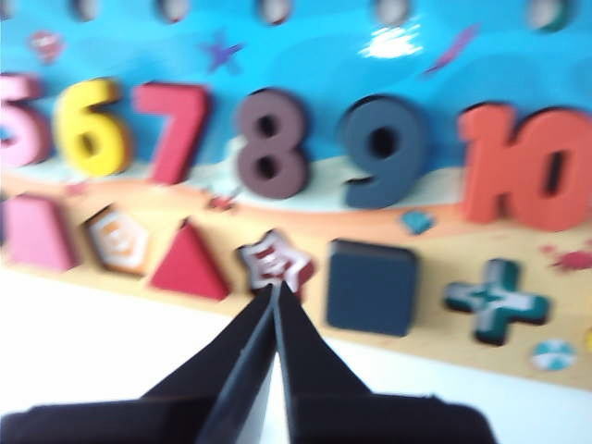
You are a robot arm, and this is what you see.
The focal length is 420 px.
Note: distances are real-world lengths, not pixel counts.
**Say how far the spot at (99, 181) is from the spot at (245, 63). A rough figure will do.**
8 centimetres

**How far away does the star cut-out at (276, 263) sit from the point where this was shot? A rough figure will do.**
17 centimetres

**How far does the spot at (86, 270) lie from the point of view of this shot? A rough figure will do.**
19 centimetres

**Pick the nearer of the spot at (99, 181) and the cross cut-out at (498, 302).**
the cross cut-out at (498, 302)

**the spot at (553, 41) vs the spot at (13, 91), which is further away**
the spot at (13, 91)

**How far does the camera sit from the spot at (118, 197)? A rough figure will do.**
17 centimetres

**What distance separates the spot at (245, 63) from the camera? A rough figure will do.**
14 centimetres

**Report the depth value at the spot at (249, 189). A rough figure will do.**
15 centimetres

